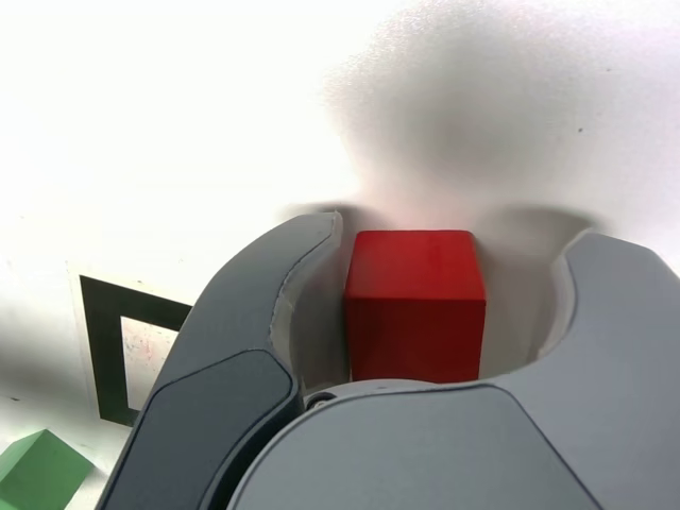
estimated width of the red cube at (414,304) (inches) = 1.5
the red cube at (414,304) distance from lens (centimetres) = 11.5
